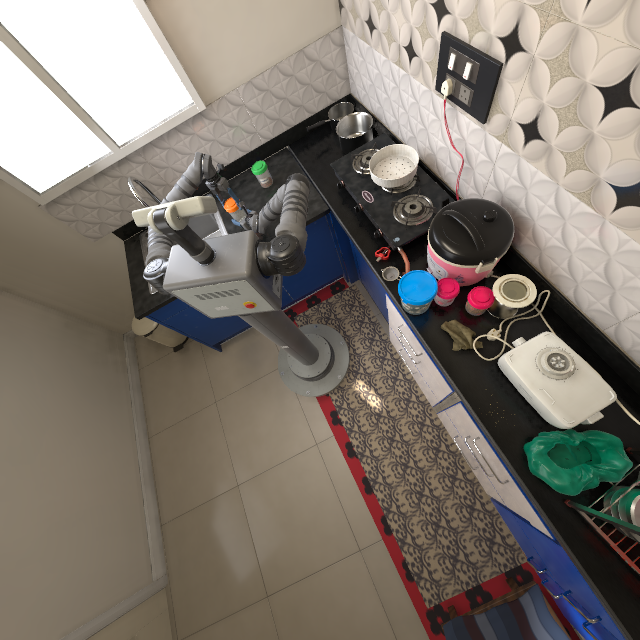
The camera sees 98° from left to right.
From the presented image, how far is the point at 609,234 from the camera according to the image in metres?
0.715

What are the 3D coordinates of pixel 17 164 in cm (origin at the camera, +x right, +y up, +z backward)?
(-139.1, 71.5, -127.6)

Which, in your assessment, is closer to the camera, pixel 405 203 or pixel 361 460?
pixel 405 203

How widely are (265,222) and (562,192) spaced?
1.077m

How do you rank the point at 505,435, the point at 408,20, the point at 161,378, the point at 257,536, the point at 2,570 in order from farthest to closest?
the point at 161,378 > the point at 257,536 > the point at 2,570 > the point at 408,20 > the point at 505,435

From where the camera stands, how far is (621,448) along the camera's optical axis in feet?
2.574

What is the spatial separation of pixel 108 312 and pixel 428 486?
102.39 inches

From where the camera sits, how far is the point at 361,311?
2101 mm

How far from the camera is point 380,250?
49.71 inches

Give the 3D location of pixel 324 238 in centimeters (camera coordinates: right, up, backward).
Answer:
(2.7, 49.6, -168.8)

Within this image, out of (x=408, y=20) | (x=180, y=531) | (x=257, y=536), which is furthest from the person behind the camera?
(x=180, y=531)

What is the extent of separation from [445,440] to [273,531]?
3.904ft

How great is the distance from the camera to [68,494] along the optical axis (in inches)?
59.47

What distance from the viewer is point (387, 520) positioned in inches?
62.36

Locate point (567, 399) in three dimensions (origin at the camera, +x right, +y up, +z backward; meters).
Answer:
(0.709, -0.228, -0.795)

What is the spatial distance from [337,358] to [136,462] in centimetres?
161.4

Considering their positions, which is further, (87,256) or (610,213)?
(87,256)

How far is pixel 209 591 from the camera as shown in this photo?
5.496ft

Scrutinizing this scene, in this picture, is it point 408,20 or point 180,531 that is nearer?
point 408,20

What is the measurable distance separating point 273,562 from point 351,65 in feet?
9.301

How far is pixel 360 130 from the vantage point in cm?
158.5

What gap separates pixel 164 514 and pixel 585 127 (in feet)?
9.070

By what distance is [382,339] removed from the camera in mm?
1981
